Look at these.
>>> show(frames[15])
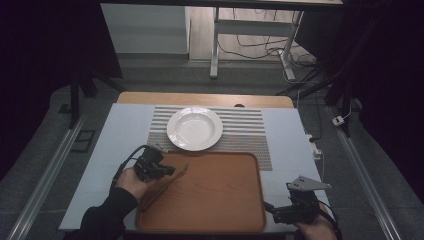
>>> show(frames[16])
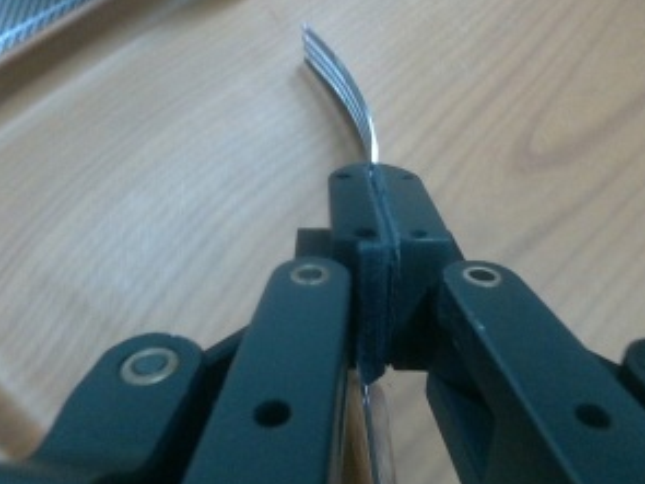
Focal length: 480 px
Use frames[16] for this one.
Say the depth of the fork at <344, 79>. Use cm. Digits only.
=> 15.4
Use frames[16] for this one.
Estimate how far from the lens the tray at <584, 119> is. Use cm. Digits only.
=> 17.3
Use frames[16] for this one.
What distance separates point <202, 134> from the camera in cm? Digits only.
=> 14.4
